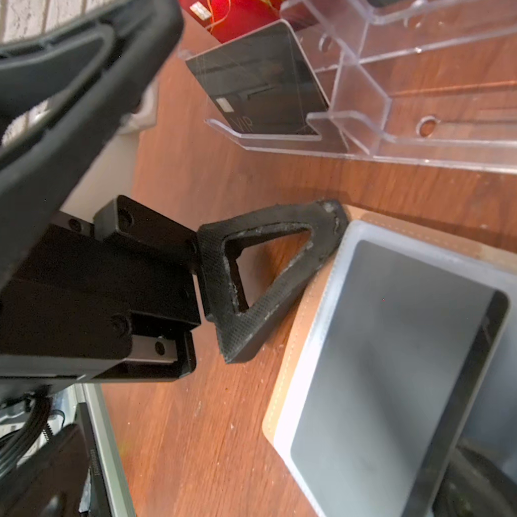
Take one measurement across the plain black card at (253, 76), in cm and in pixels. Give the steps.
Physical size ~ 4.4 cm
Edges: (235, 39), (282, 134)
Apparent size = sqrt((282 - 235)**2 + (134 - 39)**2) = 106 px
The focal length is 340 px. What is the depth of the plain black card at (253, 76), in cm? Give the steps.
Distance = focal length * physical size / apparent size = 340 * 4.4 / 106 = 14.1 cm
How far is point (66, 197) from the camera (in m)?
0.066
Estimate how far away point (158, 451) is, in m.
0.259
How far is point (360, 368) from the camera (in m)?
0.115
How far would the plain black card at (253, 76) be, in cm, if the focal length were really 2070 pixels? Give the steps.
Distance = focal length * physical size / apparent size = 2070 * 4.4 / 106 = 85.9 cm
